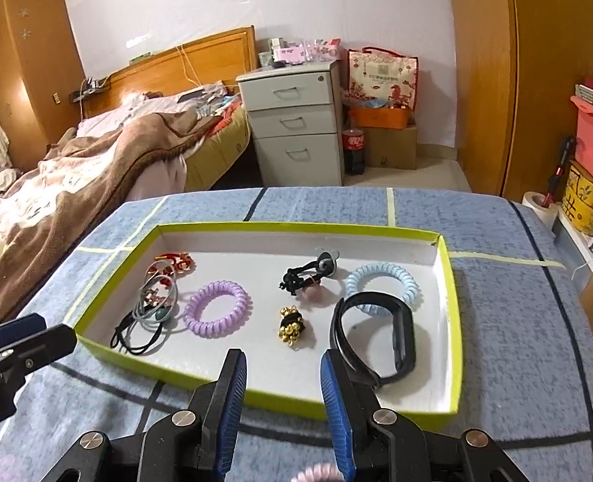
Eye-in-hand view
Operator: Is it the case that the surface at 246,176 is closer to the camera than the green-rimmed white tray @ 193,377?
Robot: Nope.
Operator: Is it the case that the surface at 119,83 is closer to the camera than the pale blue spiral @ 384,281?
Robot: Nope.
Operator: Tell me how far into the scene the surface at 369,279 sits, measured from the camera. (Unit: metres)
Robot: 0.239 m.
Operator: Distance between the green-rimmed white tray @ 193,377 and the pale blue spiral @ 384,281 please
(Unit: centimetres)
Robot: 15.8 cm.
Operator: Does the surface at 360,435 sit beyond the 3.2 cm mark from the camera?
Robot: Yep.
